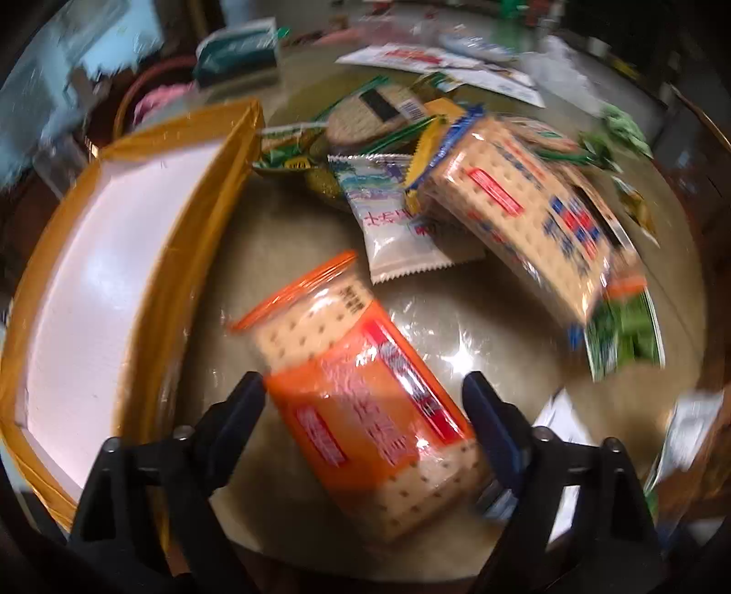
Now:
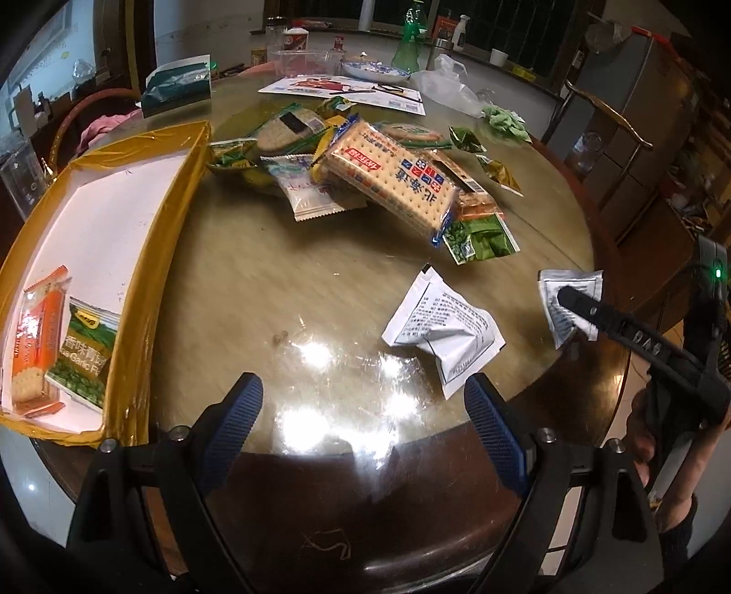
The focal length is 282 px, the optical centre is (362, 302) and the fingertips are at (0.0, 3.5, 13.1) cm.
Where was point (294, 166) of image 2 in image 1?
[379, 173]
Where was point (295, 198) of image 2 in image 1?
[374, 244]
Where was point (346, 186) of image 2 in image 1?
[459, 228]
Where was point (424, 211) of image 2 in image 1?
[573, 294]
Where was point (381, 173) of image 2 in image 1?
[523, 222]
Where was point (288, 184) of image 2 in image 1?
[366, 212]
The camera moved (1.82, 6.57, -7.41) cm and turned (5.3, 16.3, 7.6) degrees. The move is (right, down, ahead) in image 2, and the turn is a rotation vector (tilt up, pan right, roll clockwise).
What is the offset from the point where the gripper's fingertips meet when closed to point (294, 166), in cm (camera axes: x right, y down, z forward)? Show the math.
Match in image 1: (379, 173)
Lens distortion: too large to triangulate
Depth: about 23.1 cm
Right of the camera: about -6.2 cm
Down from the camera: about -12.5 cm
Offset = (right, down, depth) - fingertips = (-6.2, -12.5, 23.1) - (0.0, 3.5, 13.1) = (-6.2, -16.0, 10.0) cm
Would the fingertips close on that exact spot? no
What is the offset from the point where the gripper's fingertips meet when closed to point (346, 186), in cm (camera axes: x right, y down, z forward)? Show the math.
Match in image 1: (459, 228)
Lens distortion: small
Corrected for the turn = (459, 228) rotated by (-5.3, -16.3, -7.6) degrees = (366, 252)
Shift in y = 252 - 186 = 66 px
Pixels from centre = 252 - 302 = -50 px
Depth = (focal length * move down - pixels from centre * move ahead) / shift = (282 * 6.57 - (-50) * (-7.41)) / 66 = (1852.74 - 370.5) / 66 = 1482.24 / 66 = 22.5 cm
Right of the camera: about -1.4 cm
Down from the camera: about -9.8 cm
Offset = (right, down, depth) - fingertips = (-1.4, -9.8, 22.5) - (0.0, 3.5, 13.1) = (-1.4, -13.3, 9.4) cm
Would the fingertips close on that exact spot? no
